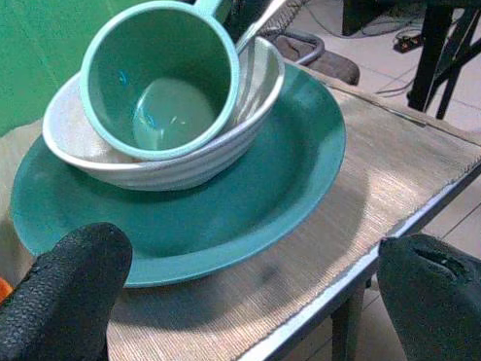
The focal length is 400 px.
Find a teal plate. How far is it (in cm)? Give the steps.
Location: (226, 209)
Edges: (18, 237), (345, 140)
Size in the image = sqrt((345 - 18)^2 + (237 - 140)^2) = 341 px
True size: about 20.4 cm
Distance = focal length * true size / size in the image = 400 * 20.4 / 341 = 23.9 cm
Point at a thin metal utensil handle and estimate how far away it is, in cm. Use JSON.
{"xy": [266, 15], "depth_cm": 23.3}
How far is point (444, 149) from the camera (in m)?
0.26
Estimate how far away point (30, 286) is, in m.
0.07
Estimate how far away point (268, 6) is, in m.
0.23
